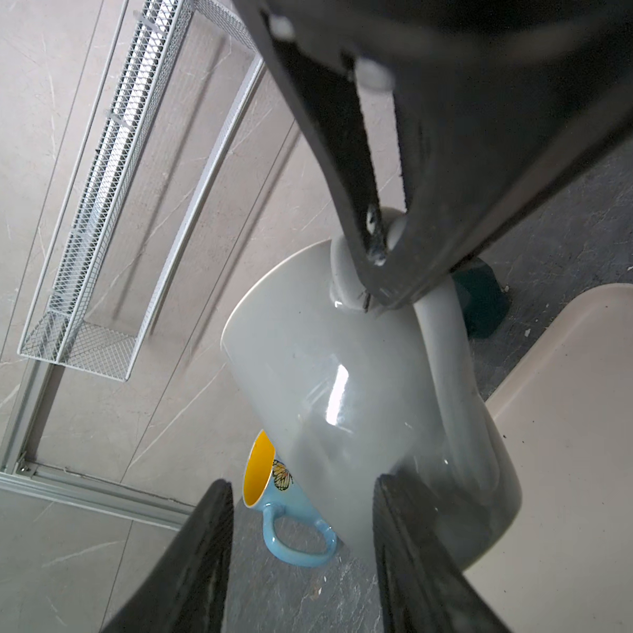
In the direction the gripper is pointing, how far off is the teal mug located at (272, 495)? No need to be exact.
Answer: The teal mug located at (272, 495): 19 cm.
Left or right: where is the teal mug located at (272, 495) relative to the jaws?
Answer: Looks like left.
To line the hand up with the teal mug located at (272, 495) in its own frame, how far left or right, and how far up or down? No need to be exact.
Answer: You'd move 3 cm to the left and 26 cm down.
